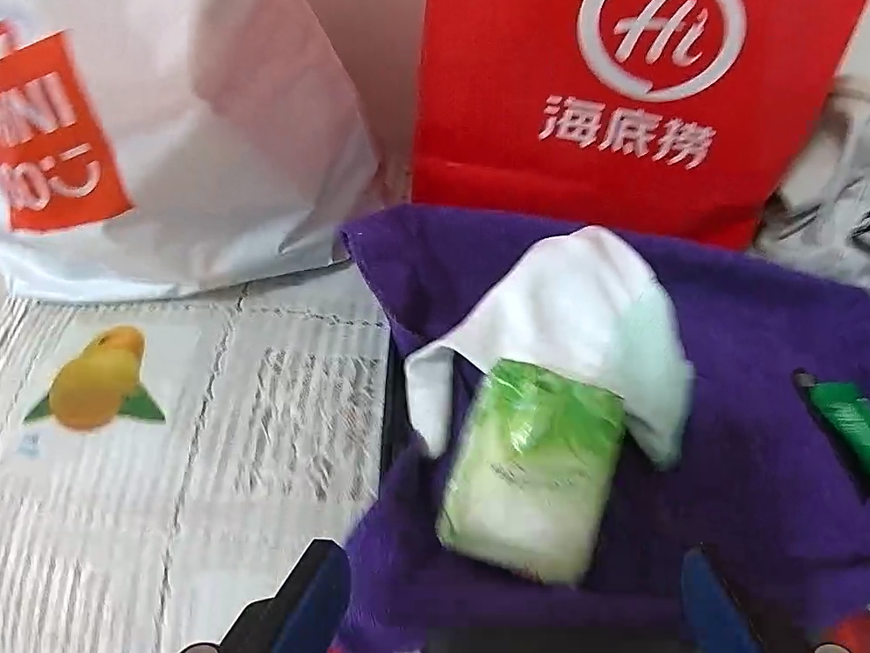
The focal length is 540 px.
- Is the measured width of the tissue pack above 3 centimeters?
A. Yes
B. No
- A
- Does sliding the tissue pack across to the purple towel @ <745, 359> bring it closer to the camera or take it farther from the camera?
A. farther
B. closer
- A
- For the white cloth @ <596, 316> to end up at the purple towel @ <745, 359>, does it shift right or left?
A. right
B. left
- A
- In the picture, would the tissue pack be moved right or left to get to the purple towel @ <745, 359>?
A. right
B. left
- A
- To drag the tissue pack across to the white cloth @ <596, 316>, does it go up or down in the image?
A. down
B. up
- B
